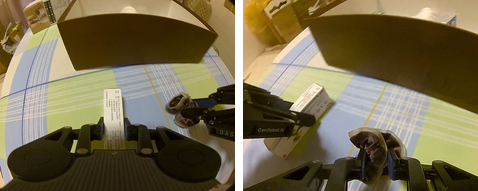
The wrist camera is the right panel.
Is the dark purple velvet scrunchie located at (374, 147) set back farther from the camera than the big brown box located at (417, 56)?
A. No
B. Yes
A.
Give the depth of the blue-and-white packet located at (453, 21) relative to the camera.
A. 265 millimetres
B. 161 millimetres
A.
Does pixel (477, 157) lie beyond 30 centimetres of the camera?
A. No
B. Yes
A.
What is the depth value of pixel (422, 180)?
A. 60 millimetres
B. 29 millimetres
A.
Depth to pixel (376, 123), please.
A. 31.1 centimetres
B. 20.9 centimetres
B.
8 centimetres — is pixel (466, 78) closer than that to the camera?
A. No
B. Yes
A.
